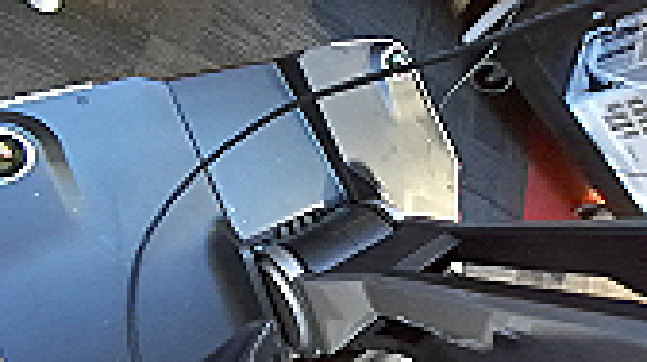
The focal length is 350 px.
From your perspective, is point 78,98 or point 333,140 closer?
point 78,98

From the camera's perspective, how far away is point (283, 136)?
0.49 m

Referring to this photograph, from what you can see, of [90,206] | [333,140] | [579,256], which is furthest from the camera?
[333,140]

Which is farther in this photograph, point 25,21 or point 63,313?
point 25,21

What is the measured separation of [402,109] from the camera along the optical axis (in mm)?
577

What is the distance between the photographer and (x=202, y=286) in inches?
14.43

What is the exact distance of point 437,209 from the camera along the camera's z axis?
56.3 centimetres

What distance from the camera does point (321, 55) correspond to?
20.59 inches

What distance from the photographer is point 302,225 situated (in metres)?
0.47

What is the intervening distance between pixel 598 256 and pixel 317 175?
336 mm

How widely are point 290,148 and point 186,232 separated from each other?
191mm

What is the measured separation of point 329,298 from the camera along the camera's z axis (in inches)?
12.01

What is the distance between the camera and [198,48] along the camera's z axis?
0.65 meters

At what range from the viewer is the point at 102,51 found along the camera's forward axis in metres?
0.56

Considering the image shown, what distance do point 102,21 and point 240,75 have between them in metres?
0.28

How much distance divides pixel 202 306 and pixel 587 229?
1.135 feet

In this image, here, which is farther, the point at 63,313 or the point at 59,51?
the point at 59,51

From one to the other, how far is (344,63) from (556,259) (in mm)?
403

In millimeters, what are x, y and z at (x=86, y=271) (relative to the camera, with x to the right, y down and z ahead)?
(-217, 76, 321)

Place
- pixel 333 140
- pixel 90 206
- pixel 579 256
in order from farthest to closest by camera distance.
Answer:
pixel 333 140 → pixel 90 206 → pixel 579 256

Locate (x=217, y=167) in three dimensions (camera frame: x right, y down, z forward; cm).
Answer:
(-12.7, -2.9, 43.3)

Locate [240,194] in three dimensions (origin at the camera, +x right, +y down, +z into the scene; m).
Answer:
(-0.099, 0.005, 0.438)

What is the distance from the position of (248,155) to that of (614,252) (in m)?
0.38
